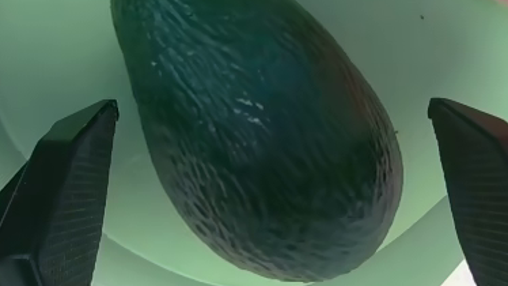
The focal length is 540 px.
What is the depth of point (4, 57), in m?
0.135
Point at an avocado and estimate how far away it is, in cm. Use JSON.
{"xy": [258, 119], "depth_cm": 11.0}
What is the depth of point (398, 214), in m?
0.175
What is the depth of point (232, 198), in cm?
11.3
